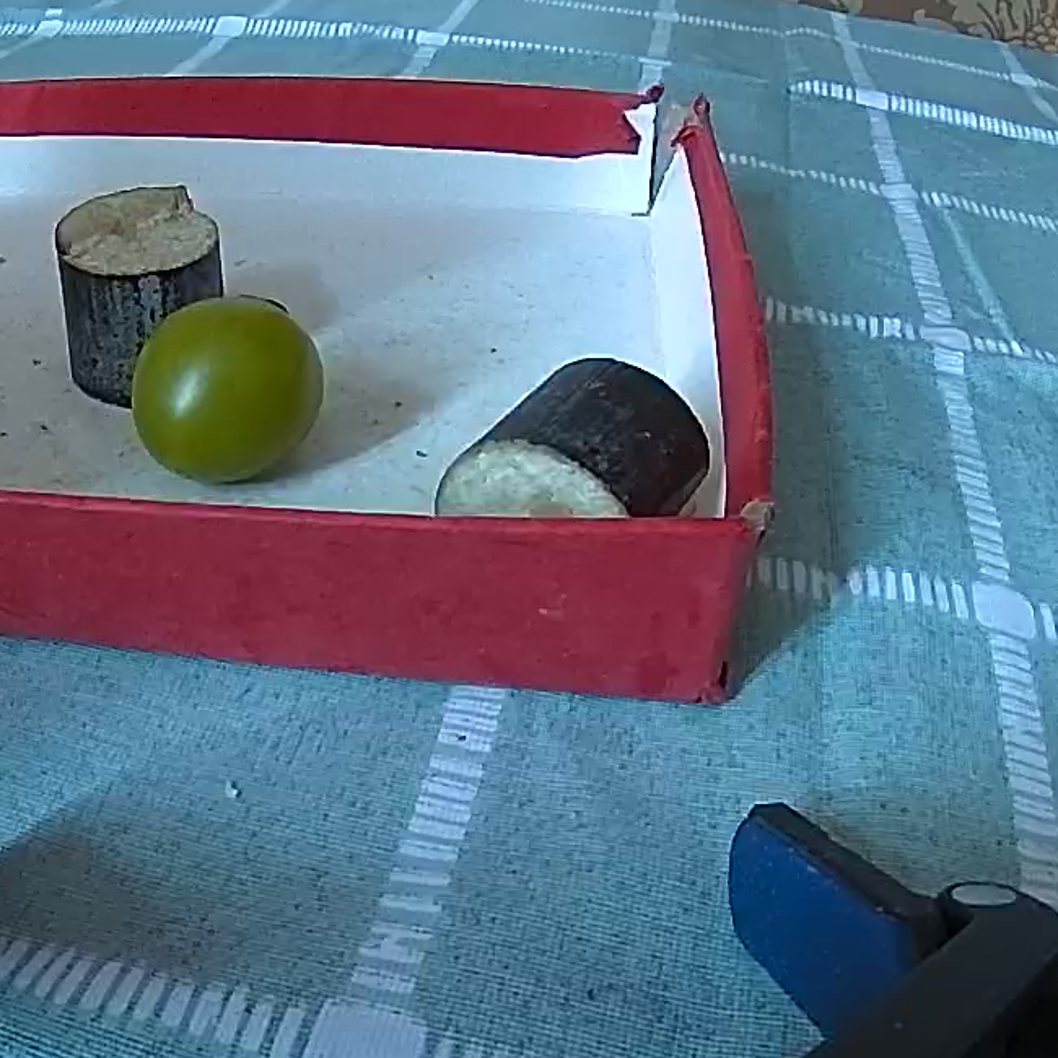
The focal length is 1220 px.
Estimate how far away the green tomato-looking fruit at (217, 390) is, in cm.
21.6
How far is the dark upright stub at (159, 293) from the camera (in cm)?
24.6
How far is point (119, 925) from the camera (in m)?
0.150
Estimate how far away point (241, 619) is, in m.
0.179
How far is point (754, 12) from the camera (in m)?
0.535
